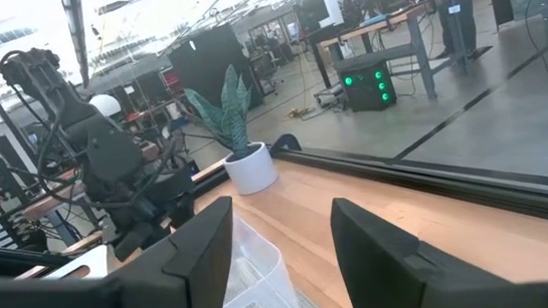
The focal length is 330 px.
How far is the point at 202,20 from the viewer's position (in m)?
4.364

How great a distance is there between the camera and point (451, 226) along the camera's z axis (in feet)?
1.164

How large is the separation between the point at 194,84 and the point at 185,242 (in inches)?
180.38

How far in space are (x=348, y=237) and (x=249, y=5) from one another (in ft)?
15.873

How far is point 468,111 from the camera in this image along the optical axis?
2.880 meters

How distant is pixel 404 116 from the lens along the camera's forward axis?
3288 mm

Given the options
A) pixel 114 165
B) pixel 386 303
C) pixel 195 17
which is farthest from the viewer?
pixel 195 17

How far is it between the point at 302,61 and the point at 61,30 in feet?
10.243

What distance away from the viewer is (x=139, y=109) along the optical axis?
4.289 meters

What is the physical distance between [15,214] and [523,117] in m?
3.508

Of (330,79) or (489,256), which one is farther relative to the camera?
(330,79)

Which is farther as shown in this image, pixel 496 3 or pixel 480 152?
pixel 496 3

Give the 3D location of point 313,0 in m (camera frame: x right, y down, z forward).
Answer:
(0.453, -1.803, 3.866)

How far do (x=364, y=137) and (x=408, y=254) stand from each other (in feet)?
10.701

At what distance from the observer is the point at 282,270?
288mm

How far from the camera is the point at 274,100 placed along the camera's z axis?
4.778 meters

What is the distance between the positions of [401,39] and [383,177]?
12.037 ft

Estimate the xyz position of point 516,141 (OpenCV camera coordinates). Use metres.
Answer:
(1.572, -0.077, 2.182)

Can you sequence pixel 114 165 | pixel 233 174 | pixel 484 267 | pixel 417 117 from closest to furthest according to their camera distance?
pixel 484 267 < pixel 114 165 < pixel 233 174 < pixel 417 117

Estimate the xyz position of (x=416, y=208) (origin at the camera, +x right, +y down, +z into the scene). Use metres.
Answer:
(0.175, 0.067, 0.407)

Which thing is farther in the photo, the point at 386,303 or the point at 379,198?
the point at 379,198

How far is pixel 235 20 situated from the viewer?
175.49 inches

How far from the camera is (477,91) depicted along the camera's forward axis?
3167 millimetres
